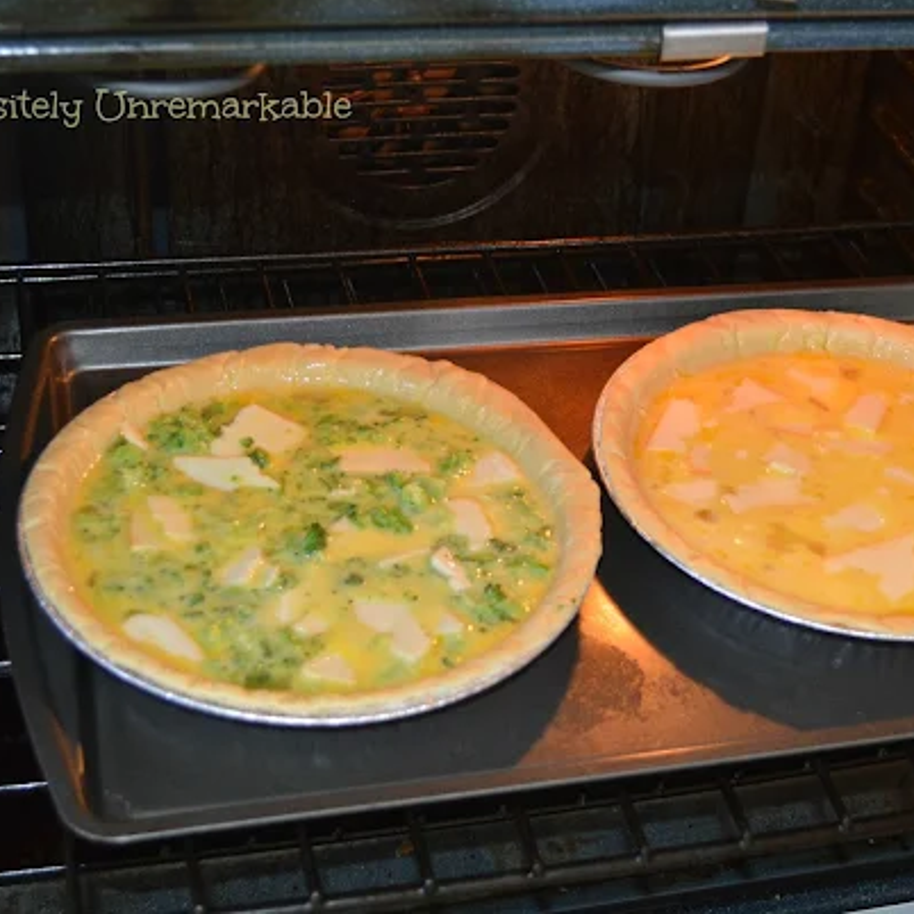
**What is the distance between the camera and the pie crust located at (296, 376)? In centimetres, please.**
111.3

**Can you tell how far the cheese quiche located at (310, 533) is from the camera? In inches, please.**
40.5

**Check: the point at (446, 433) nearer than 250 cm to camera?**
yes

